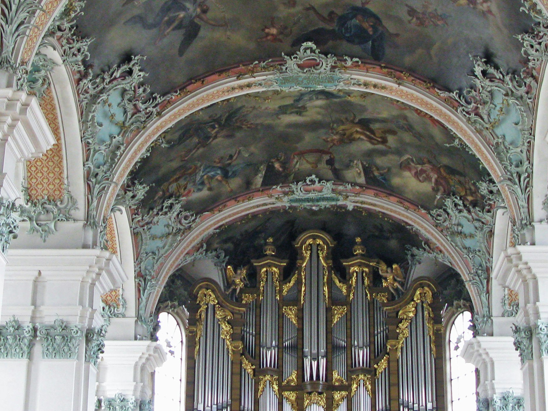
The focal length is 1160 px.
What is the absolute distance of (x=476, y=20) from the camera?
1742 centimetres

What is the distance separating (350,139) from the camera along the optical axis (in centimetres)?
2397

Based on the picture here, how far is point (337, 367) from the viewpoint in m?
28.3

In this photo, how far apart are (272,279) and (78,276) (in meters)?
11.3

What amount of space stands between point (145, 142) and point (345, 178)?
23.2 feet

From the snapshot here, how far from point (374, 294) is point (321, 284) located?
4.40ft

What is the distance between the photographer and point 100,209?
1862 centimetres

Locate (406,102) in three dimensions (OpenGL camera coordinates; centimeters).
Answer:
(234, 182, -2034)

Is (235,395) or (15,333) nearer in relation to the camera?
(15,333)

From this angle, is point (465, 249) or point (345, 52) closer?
point (345, 52)

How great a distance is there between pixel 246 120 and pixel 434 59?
4939 millimetres

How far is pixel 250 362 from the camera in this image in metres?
28.2

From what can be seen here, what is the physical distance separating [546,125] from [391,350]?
39.5ft

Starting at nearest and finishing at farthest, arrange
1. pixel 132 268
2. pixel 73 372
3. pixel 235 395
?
1. pixel 73 372
2. pixel 132 268
3. pixel 235 395

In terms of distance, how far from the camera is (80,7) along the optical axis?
15348mm

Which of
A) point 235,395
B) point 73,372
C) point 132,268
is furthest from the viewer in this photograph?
point 235,395

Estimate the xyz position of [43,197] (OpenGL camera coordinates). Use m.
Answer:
(-3.52, 0.12, -17.82)

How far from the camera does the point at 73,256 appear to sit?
58.6ft

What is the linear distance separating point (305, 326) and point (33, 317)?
11623mm

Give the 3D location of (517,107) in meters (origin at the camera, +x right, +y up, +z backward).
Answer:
(3.84, 1.55, -18.09)

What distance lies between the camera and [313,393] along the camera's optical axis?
2783 centimetres

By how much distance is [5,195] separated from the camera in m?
13.0
